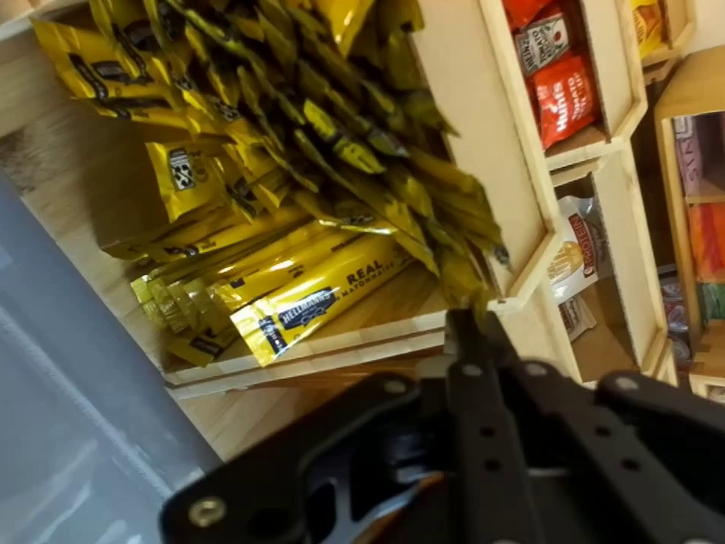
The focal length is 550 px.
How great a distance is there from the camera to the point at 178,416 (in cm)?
32.0

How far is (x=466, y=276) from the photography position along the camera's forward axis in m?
0.170

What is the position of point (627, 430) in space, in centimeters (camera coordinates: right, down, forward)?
(4.8, 2.8, 9.8)

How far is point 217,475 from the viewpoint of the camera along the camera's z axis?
3.68 inches

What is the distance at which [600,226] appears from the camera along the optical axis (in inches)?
13.54

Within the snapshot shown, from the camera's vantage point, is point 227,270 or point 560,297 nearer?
point 227,270

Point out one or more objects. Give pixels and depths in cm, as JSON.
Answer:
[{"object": "yellow sachet", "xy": [460, 276], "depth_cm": 17.2}]

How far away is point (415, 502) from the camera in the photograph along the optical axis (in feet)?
0.296

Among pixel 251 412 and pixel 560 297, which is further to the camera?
pixel 560 297

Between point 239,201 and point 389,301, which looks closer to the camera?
point 239,201

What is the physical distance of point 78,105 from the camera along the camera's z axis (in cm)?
23.1

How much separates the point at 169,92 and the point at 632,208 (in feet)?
0.889

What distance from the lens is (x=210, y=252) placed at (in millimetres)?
246

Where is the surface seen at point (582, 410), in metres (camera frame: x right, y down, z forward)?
(0.042, 0.026, 0.103)

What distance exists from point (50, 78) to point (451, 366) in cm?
19.9

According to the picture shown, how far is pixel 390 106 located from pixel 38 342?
0.222 metres

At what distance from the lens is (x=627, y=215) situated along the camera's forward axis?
329mm

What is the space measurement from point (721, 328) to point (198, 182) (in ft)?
1.204
